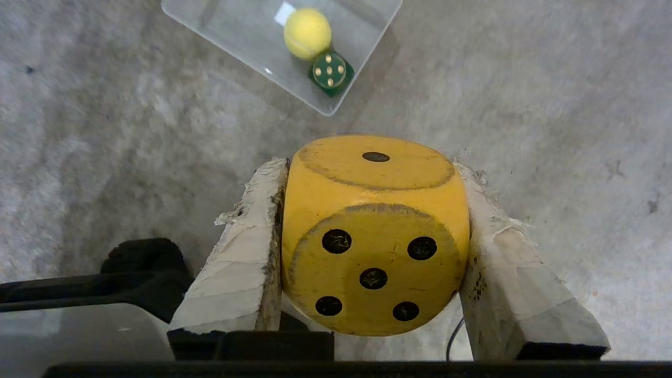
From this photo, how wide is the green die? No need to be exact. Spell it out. six centimetres
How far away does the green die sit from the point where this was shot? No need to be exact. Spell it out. forty-six centimetres
